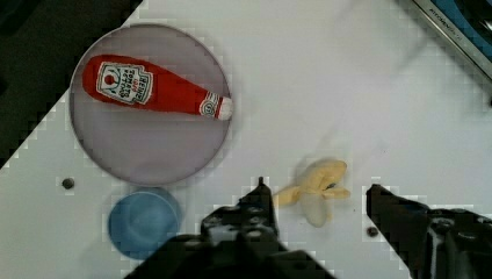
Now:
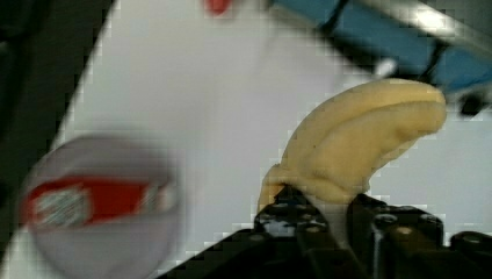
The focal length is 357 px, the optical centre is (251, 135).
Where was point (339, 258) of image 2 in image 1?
on the gripper
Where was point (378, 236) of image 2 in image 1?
on the gripper
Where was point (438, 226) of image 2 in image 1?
on the gripper
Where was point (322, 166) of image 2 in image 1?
moved
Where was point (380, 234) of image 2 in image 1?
on the gripper
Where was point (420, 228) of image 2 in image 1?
on the gripper
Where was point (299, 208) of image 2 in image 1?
on the gripper
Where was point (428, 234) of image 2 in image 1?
on the gripper
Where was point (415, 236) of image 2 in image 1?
on the gripper
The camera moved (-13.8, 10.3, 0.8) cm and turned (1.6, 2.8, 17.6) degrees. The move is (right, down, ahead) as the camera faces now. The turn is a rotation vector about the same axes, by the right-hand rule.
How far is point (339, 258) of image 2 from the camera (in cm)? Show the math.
In image 1: it moves with the camera, so can't triangulate
Depth ≈ 8.9 cm
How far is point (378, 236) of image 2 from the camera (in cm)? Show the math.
In image 1: it moves with the camera, so can't triangulate
Depth ≈ 12.8 cm
